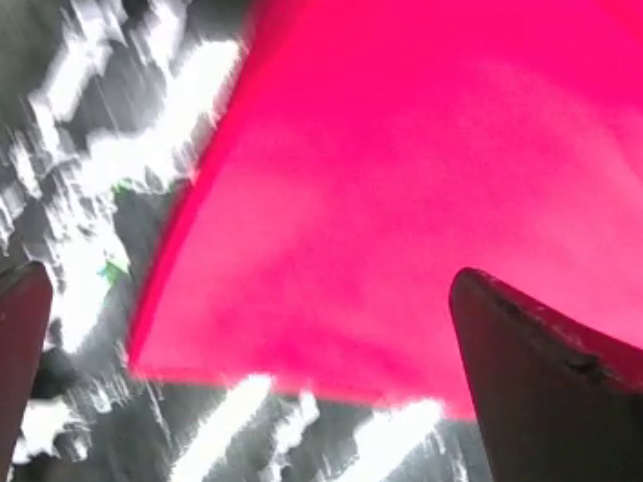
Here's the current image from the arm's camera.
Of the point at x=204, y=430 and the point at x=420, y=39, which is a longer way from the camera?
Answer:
point at x=204, y=430
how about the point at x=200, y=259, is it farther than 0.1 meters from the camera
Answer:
yep
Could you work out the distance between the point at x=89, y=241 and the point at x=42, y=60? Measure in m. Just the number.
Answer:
0.057
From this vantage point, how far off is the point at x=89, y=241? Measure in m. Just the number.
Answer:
0.201
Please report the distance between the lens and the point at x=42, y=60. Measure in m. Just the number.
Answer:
0.165
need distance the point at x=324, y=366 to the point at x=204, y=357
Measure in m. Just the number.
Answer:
0.042
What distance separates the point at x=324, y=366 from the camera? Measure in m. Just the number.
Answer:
0.251
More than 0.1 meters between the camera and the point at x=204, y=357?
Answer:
yep
